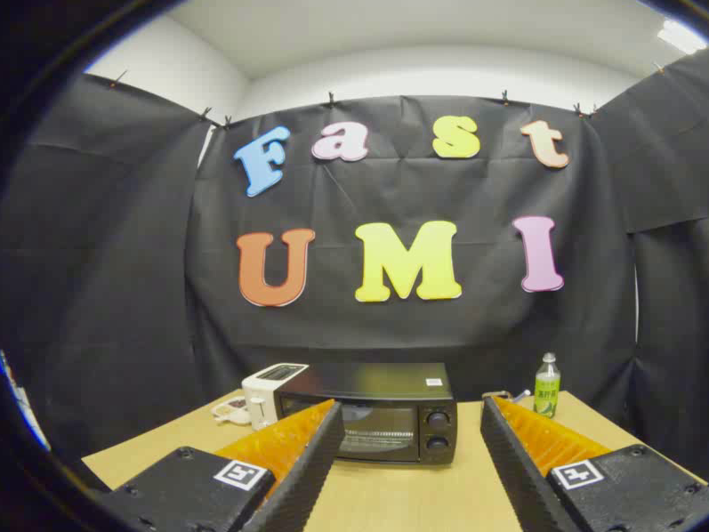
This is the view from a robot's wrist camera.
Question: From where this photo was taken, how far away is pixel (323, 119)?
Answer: Seen from the camera, pixel (323, 119) lies at a depth of 47.2 inches.

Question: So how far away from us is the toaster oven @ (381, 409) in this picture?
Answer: The depth at the toaster oven @ (381, 409) is 16.9 inches.

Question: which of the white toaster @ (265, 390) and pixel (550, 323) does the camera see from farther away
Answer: Of the white toaster @ (265, 390) and pixel (550, 323), the one sitting further away is pixel (550, 323).

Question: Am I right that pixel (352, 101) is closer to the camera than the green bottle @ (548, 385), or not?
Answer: no

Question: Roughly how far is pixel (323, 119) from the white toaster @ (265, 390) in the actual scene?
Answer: The straight-line distance between pixel (323, 119) and the white toaster @ (265, 390) is 49.3 inches.

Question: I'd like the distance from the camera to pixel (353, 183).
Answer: Pixel (353, 183) is at a depth of 42.5 inches.

